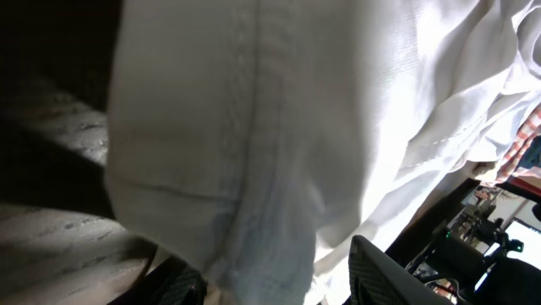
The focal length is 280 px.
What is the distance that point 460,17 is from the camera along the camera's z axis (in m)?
0.09

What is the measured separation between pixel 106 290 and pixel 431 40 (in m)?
0.13

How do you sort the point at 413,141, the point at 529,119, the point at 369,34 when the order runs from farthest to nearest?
the point at 529,119, the point at 413,141, the point at 369,34

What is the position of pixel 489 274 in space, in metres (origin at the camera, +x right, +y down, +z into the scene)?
(0.296, 0.165, 0.370)

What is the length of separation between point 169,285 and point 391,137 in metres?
0.06

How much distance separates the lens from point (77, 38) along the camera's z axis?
0.160 ft

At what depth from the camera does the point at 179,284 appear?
0.07 meters

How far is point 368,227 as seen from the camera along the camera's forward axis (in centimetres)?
11.7

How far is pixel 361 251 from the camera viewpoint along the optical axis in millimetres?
82

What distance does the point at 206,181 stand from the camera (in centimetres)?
4.0

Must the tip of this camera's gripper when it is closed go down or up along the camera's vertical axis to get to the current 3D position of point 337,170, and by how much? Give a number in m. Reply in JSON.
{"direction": "up", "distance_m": 0.030}

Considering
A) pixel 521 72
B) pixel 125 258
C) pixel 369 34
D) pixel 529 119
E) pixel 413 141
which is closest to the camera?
pixel 369 34

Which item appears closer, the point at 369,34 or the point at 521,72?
the point at 369,34

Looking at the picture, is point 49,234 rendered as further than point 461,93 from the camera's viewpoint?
No

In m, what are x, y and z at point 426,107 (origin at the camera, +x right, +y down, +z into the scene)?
(0.057, -0.017, 0.101)

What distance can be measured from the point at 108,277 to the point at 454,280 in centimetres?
46.3

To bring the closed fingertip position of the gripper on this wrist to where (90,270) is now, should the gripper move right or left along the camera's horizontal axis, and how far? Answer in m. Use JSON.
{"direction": "left", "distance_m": 0.051}

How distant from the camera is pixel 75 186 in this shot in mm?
62

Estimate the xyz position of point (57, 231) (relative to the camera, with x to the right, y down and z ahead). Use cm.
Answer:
(-5.2, 1.9, 6.5)

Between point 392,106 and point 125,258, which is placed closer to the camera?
point 392,106

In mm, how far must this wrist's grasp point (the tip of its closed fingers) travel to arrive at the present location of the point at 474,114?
94

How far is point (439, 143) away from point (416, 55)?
6.1 centimetres

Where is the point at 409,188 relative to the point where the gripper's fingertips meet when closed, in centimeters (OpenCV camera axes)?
(6.4, -1.7, 3.1)

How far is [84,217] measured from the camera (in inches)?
2.66

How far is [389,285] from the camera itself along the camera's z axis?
63mm

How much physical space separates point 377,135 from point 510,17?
0.334 feet

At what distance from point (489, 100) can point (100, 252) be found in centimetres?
14.6
